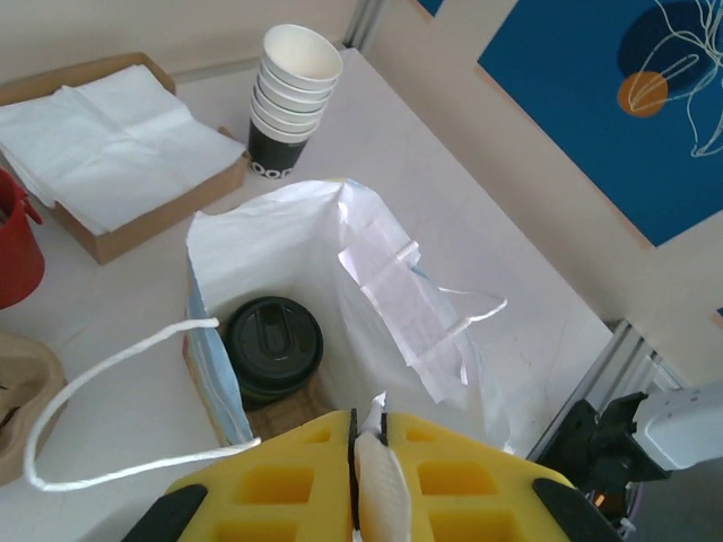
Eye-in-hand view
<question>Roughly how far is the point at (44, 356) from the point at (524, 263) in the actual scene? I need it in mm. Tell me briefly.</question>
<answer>The point at (524, 263) lies at a distance from the point at (44, 356) of about 657 mm.</answer>
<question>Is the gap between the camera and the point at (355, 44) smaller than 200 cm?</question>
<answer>yes</answer>
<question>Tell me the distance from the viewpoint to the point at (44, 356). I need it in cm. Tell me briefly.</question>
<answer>The camera is separated from the point at (44, 356) by 34.5 cm.</answer>
